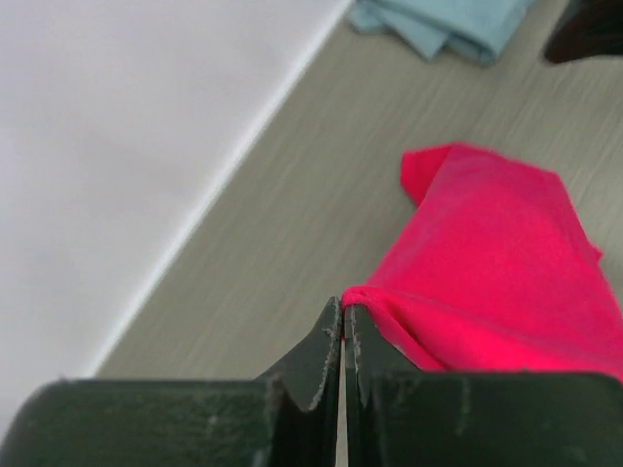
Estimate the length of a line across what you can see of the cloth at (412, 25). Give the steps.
Actual span ≈ 23.0 cm
Opposite edges: (352, 25), (518, 25)
Span in pixels = 518 − 352 = 166 px
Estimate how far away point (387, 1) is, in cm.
58.9
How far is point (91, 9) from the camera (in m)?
0.39
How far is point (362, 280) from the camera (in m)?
0.54
